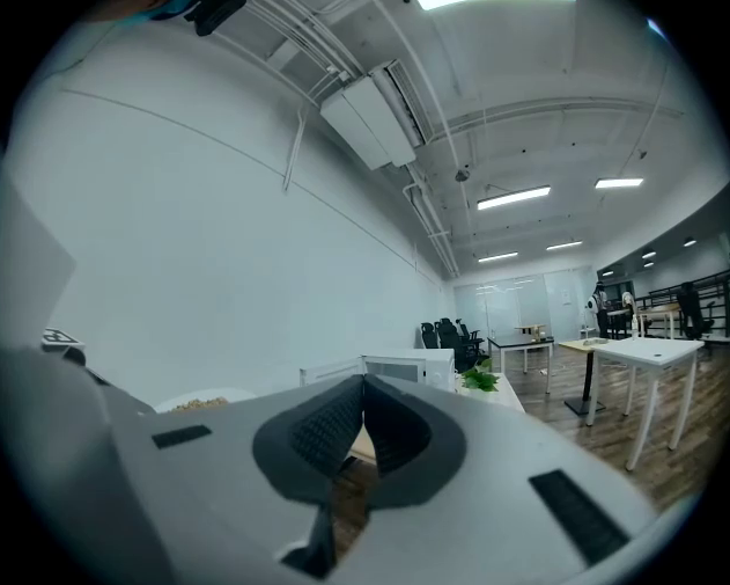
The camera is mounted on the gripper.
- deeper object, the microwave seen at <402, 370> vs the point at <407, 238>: The point at <407, 238>
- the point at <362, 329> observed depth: 1.51 meters
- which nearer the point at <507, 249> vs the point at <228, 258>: The point at <228, 258>
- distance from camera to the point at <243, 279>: 0.74 meters
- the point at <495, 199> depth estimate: 2.07 meters
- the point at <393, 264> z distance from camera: 2.30 meters
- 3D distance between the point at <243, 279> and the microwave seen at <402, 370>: 0.87 meters
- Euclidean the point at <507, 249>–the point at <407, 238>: 4.19 meters
